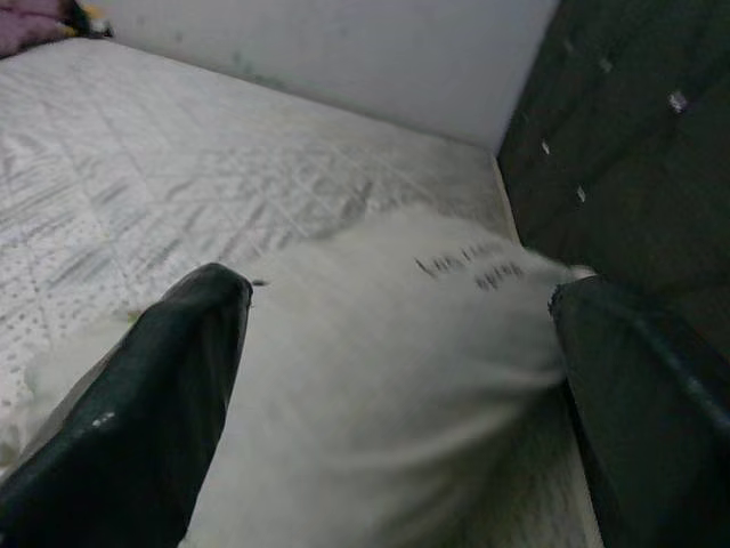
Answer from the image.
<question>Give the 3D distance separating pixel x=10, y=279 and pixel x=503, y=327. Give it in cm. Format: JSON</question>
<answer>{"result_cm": 56}</answer>
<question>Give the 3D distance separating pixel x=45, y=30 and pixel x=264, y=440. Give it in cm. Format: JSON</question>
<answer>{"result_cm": 143}</answer>
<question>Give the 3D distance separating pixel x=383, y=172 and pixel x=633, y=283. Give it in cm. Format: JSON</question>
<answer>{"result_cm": 65}</answer>
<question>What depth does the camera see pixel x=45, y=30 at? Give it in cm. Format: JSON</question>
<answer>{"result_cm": 122}</answer>
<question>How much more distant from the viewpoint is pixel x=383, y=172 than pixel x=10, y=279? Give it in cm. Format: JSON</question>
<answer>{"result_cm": 52}</answer>
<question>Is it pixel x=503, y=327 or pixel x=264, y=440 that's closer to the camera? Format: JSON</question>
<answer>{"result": "pixel x=264, y=440"}</answer>
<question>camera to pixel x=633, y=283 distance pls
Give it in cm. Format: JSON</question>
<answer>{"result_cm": 51}</answer>
